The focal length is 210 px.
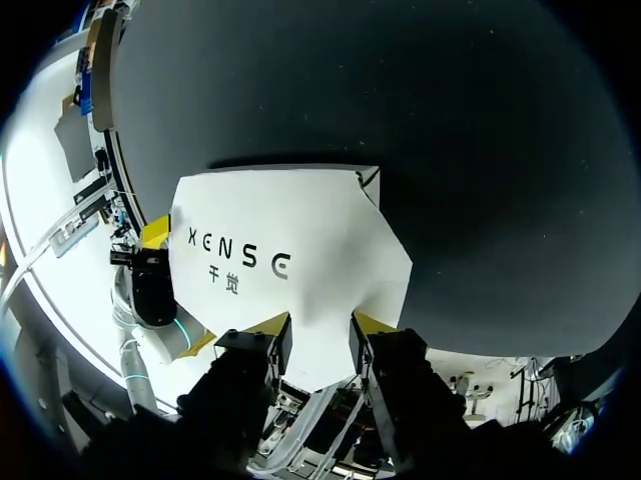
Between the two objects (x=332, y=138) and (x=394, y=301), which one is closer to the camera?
(x=394, y=301)

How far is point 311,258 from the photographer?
116 mm

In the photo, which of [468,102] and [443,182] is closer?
[468,102]

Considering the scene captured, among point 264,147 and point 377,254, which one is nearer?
point 377,254

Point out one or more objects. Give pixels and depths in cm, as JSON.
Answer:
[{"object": "raised lid", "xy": [291, 251], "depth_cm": 12.0}]

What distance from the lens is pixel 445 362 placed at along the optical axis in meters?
1.356

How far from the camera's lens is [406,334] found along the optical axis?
7.9 cm

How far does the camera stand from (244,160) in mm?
183

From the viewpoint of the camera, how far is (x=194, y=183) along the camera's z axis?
0.536 ft

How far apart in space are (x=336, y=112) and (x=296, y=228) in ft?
0.271

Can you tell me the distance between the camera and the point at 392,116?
108 millimetres

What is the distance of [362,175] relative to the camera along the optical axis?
0.362 feet

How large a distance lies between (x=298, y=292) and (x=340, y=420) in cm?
135.1

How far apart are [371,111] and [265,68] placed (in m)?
0.093

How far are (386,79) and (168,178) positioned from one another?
0.356 meters

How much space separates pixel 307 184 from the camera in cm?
11.4

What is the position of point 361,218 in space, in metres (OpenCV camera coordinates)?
(0.020, -0.011, 0.107)

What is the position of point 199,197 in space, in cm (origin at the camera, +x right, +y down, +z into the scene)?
(-10.8, -3.8, 15.9)
